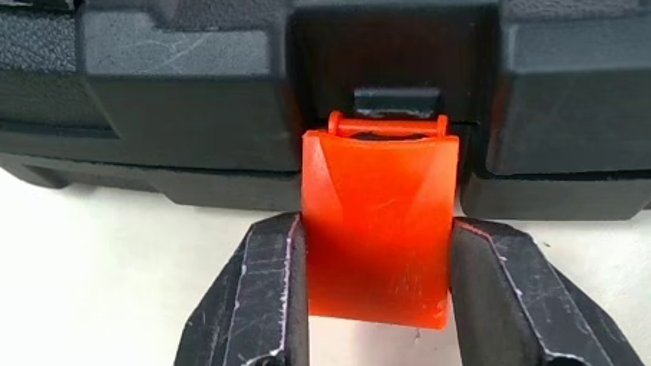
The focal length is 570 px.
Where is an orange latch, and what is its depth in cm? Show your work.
Position in the image: (379, 220)
Edge pixels: (374, 322), (382, 117)
Size in pixels = √((382 − 374)² + (322 − 117)²) = 205 px
Physical size ≈ 3.8 cm
Distance = focal length × physical size ÷ size in pixels = 570 × 3.8 ÷ 205 = 10.6 cm
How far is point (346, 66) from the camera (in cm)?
10.3
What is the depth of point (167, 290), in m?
0.142
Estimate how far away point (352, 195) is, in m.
0.100
